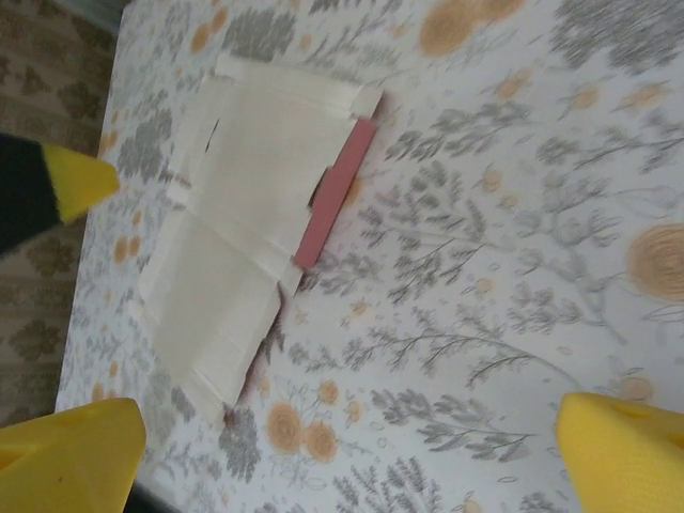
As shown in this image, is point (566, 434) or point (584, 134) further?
point (584, 134)

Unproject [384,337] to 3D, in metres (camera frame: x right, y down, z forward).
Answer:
(0.028, 0.058, 0.300)

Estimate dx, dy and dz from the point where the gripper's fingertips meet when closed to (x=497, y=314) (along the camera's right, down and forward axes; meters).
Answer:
(0.091, 0.000, 0.160)

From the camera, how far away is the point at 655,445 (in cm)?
6.7

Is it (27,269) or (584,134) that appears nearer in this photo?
(584,134)

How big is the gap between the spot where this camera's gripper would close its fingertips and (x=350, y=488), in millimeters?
243

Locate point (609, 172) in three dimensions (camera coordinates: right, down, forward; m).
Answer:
(0.146, -0.046, 0.227)

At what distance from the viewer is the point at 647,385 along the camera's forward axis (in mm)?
203

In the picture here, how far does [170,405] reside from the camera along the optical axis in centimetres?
45.2

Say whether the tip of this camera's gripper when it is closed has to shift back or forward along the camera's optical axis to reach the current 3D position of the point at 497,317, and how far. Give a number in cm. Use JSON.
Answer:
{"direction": "forward", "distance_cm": 16.0}

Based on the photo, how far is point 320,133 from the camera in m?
0.37

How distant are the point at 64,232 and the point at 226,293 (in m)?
0.48

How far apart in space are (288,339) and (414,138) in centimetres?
19.4

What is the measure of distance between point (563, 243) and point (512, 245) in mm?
29

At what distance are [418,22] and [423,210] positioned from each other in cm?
15.2

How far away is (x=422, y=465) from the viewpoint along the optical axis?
26.7 cm

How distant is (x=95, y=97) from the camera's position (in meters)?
0.76

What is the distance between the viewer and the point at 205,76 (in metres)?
0.51

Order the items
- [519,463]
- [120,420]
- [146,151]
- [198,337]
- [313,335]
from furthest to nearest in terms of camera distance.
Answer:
[146,151], [198,337], [313,335], [519,463], [120,420]

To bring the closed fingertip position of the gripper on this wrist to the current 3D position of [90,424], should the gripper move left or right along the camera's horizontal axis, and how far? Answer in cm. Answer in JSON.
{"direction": "left", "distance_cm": 4.9}

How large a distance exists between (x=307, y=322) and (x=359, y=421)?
0.09 metres

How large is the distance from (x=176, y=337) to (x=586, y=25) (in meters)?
0.46

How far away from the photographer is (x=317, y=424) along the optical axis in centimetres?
32.4

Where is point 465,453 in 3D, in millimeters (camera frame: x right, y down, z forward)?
(73, 120, 252)

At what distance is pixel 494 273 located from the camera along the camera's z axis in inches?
10.18

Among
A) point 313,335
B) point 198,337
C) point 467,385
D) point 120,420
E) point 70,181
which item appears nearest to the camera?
point 120,420
